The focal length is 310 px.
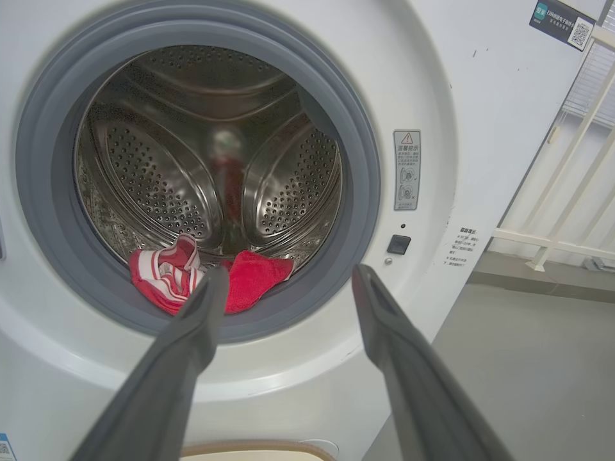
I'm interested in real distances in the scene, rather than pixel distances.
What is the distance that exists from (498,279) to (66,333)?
1.709 metres

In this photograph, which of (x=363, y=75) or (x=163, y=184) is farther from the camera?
(x=163, y=184)

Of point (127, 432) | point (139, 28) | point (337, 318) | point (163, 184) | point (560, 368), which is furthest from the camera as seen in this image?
point (560, 368)

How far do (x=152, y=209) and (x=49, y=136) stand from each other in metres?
0.434

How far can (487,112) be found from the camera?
29.0cm

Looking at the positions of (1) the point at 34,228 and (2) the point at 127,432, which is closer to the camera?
(2) the point at 127,432

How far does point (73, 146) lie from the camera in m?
0.280

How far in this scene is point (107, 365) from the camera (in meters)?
0.351

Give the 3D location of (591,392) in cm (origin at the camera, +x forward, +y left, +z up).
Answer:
(96.1, -90.2, -51.3)

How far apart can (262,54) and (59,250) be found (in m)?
0.263

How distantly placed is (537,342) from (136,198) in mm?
1416

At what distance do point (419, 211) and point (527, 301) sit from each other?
4.872ft

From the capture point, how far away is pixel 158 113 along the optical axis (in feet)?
1.914

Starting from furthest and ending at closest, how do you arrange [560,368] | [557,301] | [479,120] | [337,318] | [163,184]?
[557,301], [560,368], [163,184], [337,318], [479,120]

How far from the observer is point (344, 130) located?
0.289m

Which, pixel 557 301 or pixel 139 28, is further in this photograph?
pixel 557 301

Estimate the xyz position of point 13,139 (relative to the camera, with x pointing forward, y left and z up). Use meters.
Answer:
(0.242, 0.244, 0.077)

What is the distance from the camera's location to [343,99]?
27.7 centimetres

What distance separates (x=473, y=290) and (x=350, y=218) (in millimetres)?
1348

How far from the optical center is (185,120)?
59.8 centimetres

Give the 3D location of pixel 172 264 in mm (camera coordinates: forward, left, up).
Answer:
(426, 189, -48)

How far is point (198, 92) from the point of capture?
576 mm

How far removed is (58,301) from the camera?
30.8cm
